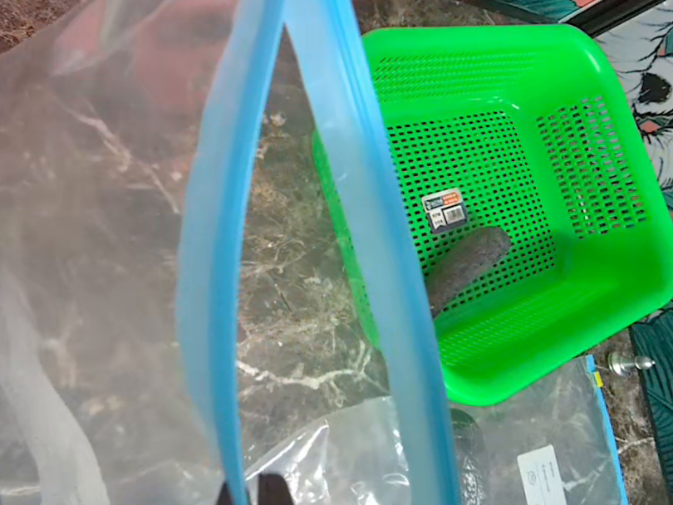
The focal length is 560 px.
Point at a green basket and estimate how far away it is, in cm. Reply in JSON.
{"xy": [504, 108], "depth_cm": 63.1}
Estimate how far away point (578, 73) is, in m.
0.588
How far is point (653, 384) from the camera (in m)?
0.692
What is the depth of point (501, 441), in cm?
47.7
